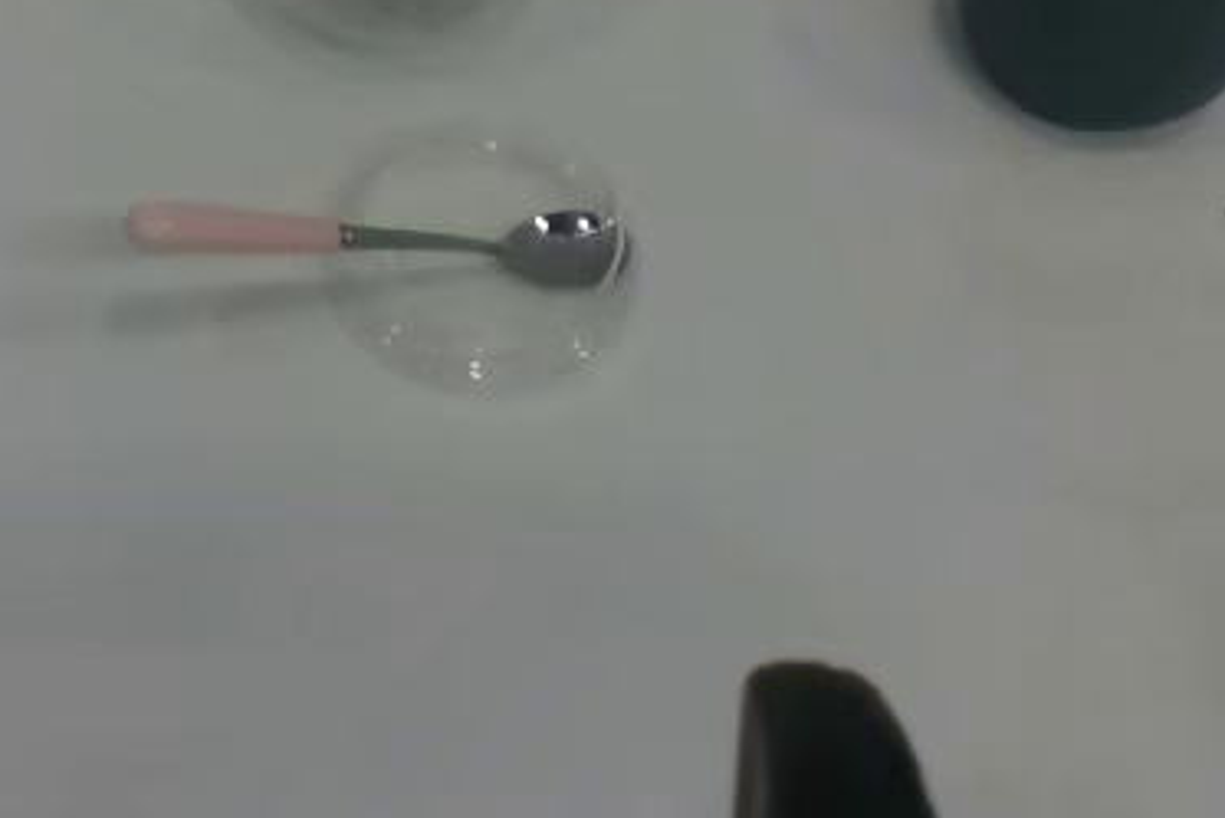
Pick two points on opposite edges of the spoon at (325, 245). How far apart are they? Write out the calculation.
Physical size: about 14.1 cm
Endpoints: (132, 242), (628, 250)
Size in the image = sqrt((628 - 132)^2 + (250 - 242)^2) = 496 px
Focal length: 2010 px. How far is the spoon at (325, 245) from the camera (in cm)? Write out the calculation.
Distance = focal length * physical size / size in the image = 2010 * 14.1 / 496 = 57.1 cm
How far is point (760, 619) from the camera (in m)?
0.527
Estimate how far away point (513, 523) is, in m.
0.533
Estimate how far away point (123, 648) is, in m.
0.502
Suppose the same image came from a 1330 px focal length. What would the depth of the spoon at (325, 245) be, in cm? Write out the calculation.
Distance = focal length * physical size / size in the image = 1330 * 14.1 / 496 = 37.8 cm
